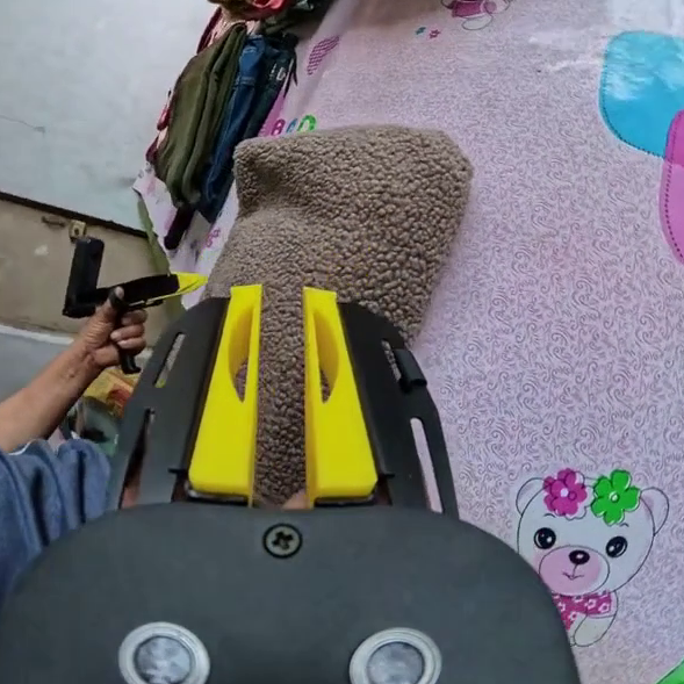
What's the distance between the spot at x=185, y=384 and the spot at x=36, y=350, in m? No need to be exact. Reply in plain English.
The vector from the spot at x=185, y=384 to the spot at x=36, y=350 has a length of 2.38 metres.
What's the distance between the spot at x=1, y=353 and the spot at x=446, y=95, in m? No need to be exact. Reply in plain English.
The vector from the spot at x=1, y=353 to the spot at x=446, y=95 has a length of 2.52 metres.
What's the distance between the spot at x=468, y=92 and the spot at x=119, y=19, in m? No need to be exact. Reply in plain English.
The vector from the spot at x=468, y=92 to the spot at x=119, y=19 has a length of 1.89 metres.
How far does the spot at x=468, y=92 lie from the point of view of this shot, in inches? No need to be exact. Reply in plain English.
In this image, the depth of the spot at x=468, y=92 is roughly 9 inches.
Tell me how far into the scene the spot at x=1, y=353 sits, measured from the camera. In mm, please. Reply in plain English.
The distance from the camera to the spot at x=1, y=353 is 1348 millimetres.
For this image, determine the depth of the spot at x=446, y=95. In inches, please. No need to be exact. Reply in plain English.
The range from the camera to the spot at x=446, y=95 is 10 inches.
